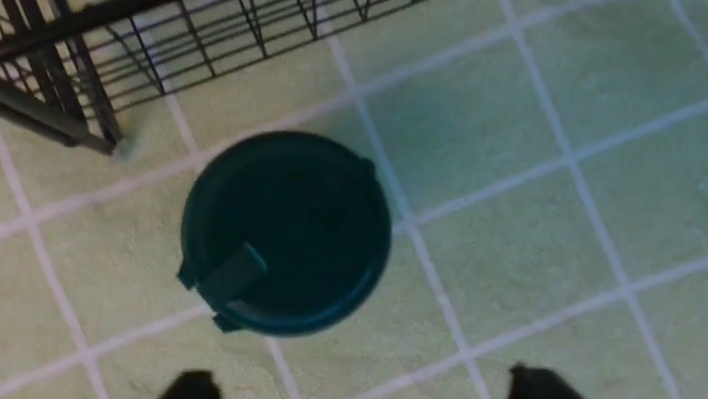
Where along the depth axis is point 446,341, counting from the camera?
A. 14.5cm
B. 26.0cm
B. 26.0cm
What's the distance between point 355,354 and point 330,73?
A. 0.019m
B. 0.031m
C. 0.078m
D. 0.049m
C. 0.078m
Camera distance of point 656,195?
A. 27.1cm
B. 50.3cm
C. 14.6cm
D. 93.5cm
A. 27.1cm
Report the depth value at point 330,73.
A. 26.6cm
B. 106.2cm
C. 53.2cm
A. 26.6cm
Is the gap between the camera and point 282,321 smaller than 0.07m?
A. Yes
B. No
B. No
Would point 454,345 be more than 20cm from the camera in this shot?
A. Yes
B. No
A. Yes
